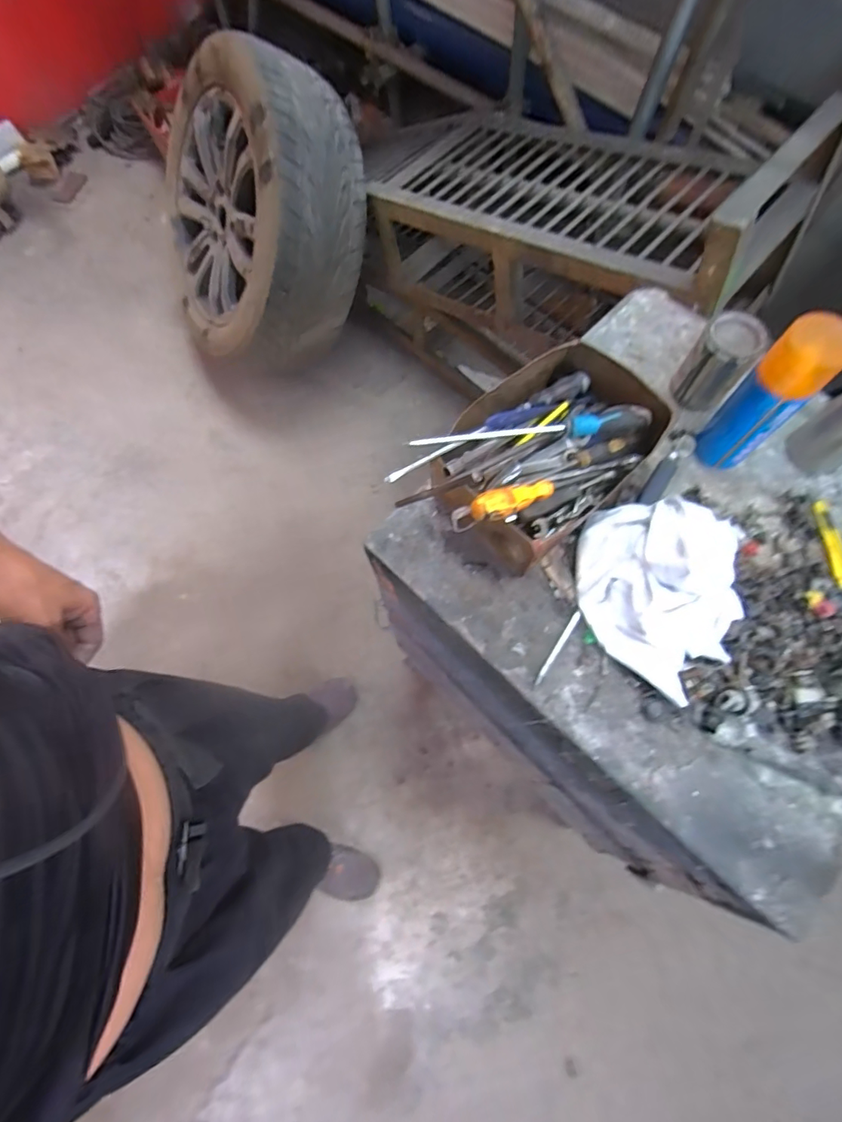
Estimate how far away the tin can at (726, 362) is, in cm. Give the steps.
Endpoints: (753, 316), (681, 411)
True span ≈ 15.7 cm
Apparent span = √((753 - 681)² + (411 - 316)²) = 119 px
Focal length ≈ 490 px
Distance = focal length · true span / apparent span = 490 · 15.7 / 119 = 64.6 cm
